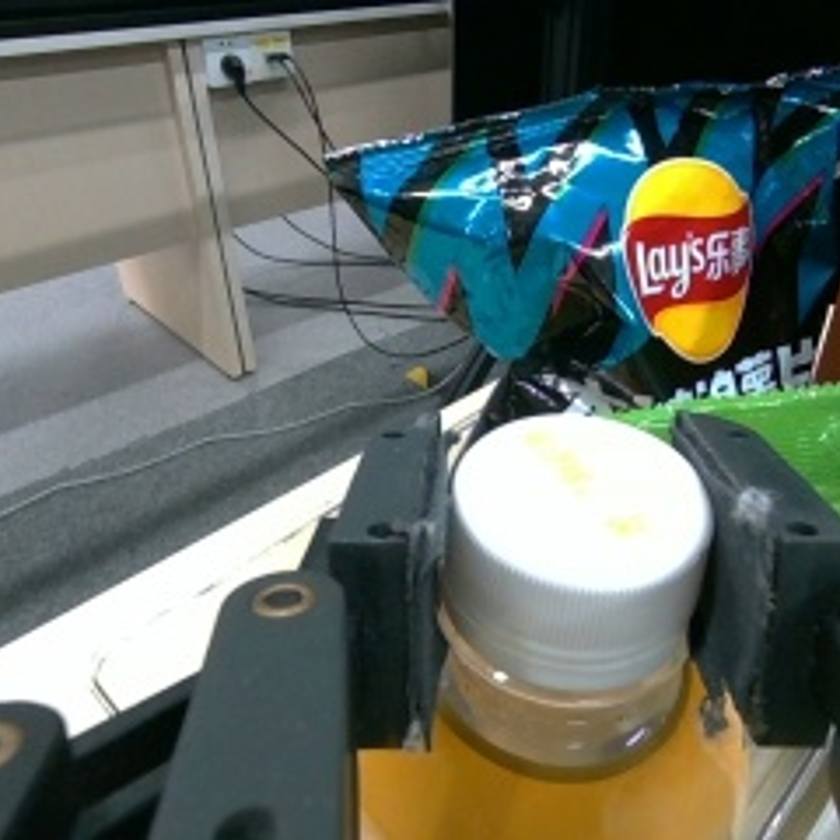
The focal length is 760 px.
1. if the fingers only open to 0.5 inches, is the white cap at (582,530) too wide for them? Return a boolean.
true
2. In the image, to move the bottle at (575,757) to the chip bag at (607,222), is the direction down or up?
up
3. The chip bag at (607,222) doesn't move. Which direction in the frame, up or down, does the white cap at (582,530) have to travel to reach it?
up
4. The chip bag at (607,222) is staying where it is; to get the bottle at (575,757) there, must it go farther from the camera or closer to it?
farther
